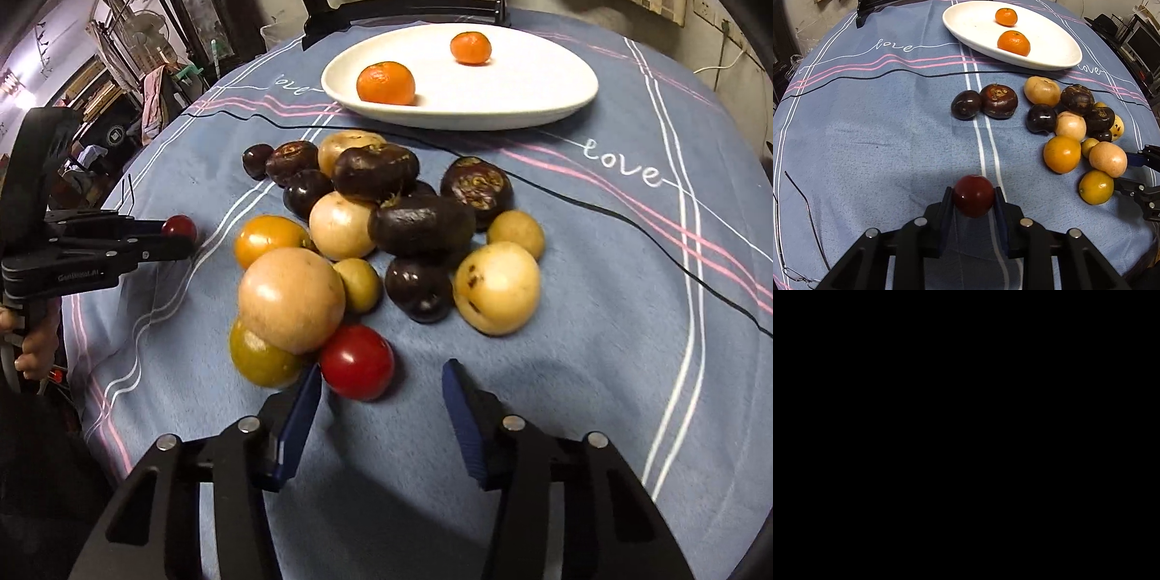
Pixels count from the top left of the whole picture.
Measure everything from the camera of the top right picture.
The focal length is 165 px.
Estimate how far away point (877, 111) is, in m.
0.155
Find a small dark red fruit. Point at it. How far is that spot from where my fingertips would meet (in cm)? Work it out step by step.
Where the fingertips would meet: pixel (972, 192), depth ≈ 13.1 cm
Small dark red fruit: pixel (973, 199), depth ≈ 10.5 cm
Forward = object depth − fingertip depth = 10.5 − 13.1 = -2.6 cm
Right of the fingertips ≈ 0.1 cm
Down from the fingertips ≈ -0.2 cm
Total distance = √(forward² + right² + down²) = √((-2.6)² + 0.1² + (-0.2)²) = 2.6 cm
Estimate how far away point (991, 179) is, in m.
0.144
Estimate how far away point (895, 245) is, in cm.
6.6
